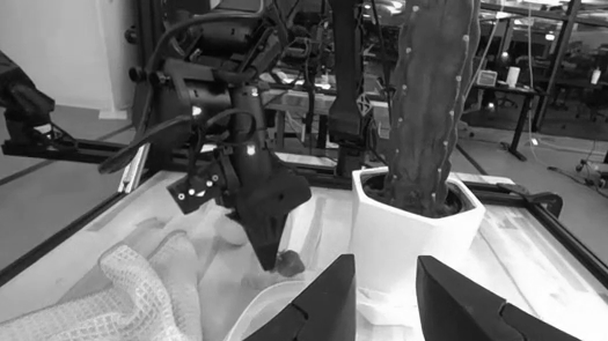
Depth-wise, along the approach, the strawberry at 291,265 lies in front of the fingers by 0.298 m.
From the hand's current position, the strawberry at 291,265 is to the left.
